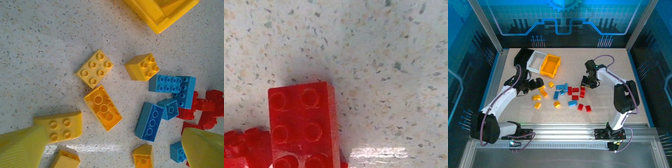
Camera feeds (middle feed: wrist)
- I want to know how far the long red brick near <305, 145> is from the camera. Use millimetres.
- 113 millimetres.
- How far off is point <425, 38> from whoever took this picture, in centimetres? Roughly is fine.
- 12 centimetres.
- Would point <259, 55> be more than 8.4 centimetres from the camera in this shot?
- Yes.
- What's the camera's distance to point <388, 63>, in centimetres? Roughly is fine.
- 13 centimetres.
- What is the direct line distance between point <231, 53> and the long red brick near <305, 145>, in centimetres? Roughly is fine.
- 7 centimetres.
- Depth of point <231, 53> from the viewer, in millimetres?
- 141 millimetres.
